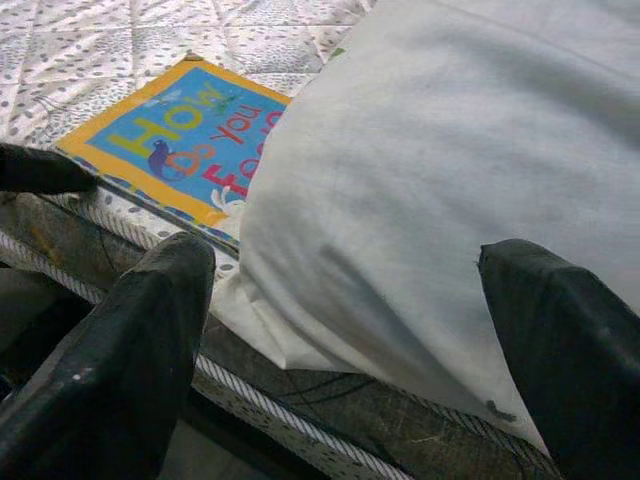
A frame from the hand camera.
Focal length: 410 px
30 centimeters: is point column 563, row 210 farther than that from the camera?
no
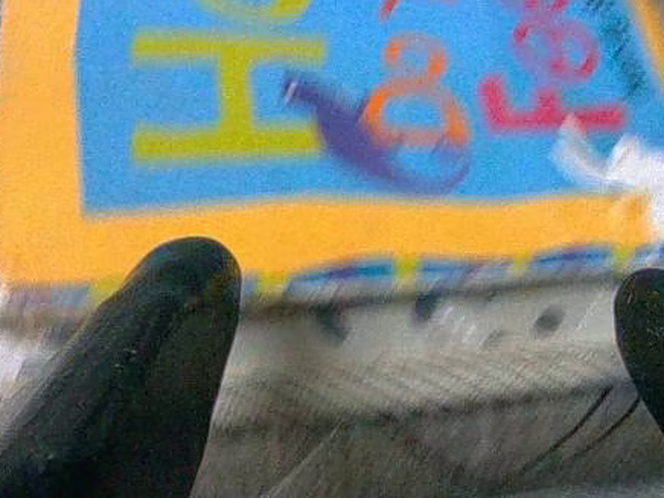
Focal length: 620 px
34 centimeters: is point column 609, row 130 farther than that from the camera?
no
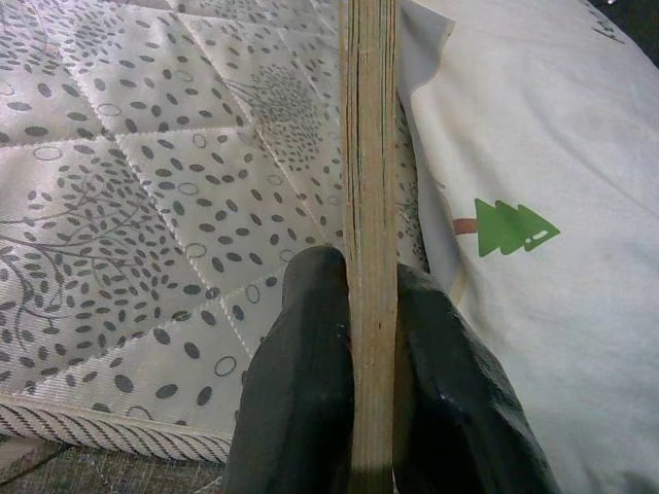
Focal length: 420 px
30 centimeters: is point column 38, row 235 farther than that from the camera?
no
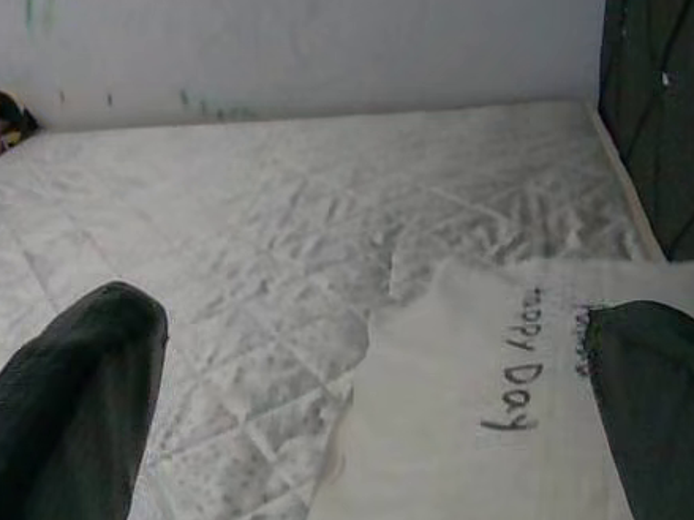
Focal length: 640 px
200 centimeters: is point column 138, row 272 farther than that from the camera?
no
